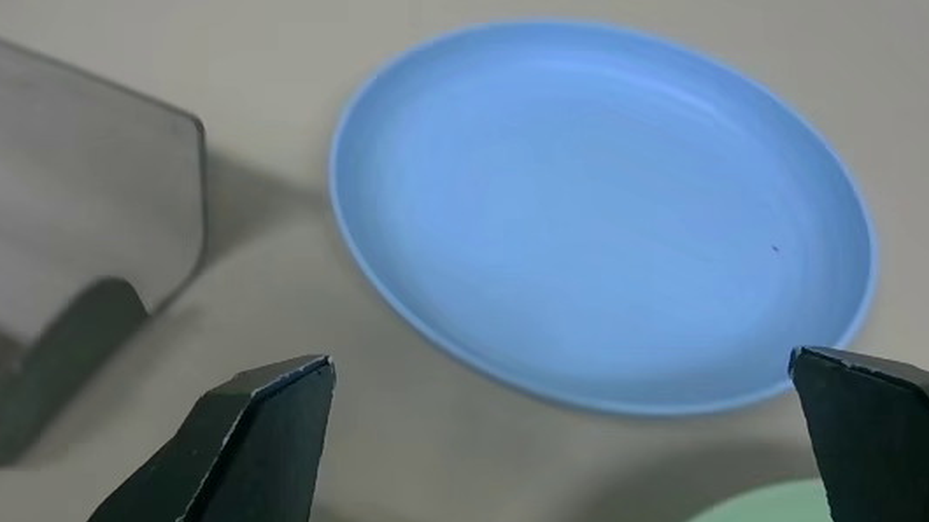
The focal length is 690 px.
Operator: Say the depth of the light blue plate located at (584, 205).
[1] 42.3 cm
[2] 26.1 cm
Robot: 2
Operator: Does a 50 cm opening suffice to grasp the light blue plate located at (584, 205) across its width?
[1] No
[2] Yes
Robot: 2
